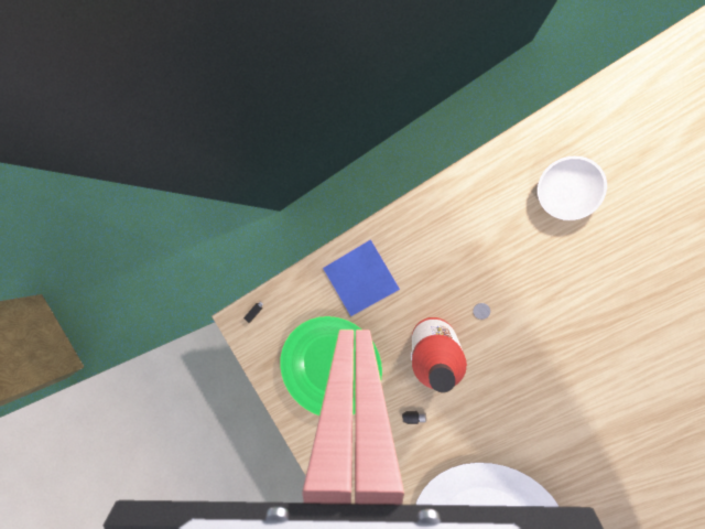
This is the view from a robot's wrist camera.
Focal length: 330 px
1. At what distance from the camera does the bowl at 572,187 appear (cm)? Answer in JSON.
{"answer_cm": 47.8}
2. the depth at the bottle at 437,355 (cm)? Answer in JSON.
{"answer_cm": 40.6}
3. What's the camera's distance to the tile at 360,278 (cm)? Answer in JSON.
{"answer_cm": 54.6}
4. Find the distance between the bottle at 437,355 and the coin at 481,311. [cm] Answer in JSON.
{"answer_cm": 15.3}
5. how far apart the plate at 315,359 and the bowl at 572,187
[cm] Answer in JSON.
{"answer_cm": 47.9}
